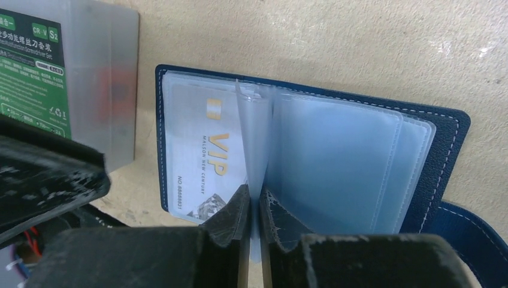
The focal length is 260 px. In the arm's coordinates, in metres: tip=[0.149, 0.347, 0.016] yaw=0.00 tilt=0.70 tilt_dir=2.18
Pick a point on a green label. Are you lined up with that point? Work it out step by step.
Green label: pixel (34, 103)
Going straight down, the gripper lands at: (262, 188)
Error right in the image ≈ -0.127 m
Error up in the image ≈ 0.050 m
Image right, in the arm's axes = (cos(yaw), sin(yaw)) = (cos(0.00), sin(0.00)) = (1.000, 0.000)
Image up, in the arm's axes = (-sin(yaw), cos(yaw)) = (0.000, 1.000)
Move = error right · image right + error up · image up = -0.127 · (1.000, 0.000) + 0.050 · (0.000, 1.000) = (-0.127, 0.050) m
New position = tip + move = (0.149, 0.347) + (-0.127, 0.050) = (0.022, 0.397) m
Distance to move = √((-0.127)² + 0.050²) = 0.136 m
Lined up (within 0.02 m)? 0.136 ≥ 0.02, so no
